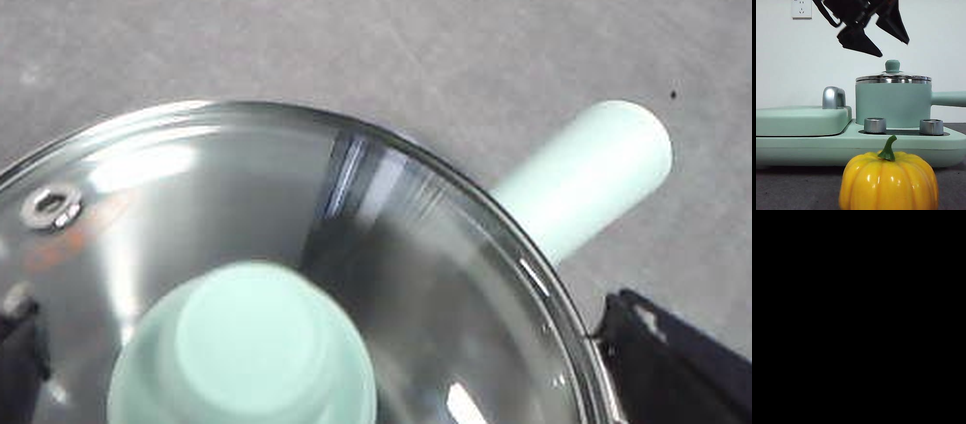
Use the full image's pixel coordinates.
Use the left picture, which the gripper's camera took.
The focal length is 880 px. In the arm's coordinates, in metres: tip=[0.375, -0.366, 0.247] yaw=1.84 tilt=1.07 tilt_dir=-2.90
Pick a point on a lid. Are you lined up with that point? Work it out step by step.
Lid: pixel (201, 190)
Where the gripper would land if lowered vertically: (323, 418)
Error right in the image ≈ -0.029 m
Error up in the image ≈ 0.069 m
Image right, in the arm's axes = (cos(yaw), sin(yaw)) = (cos(1.84), sin(1.84)) = (-0.266, 0.964)
Image up, in the arm's axes = (-sin(yaw), cos(yaw)) = (-0.964, -0.266)
Move = error right * image right + error up * image up = -0.029 * (-0.266, 0.964) + 0.069 * (-0.964, -0.266) = (-0.059, -0.046) m
New position = tip + move = (0.375, -0.366) + (-0.059, -0.046) = (0.316, -0.412) m
Length of the move = sqrt((-0.059)^2 + (-0.046)^2) = 0.075 m
Lined up (within 0.02 m)? 0.075 >= 0.02, so no
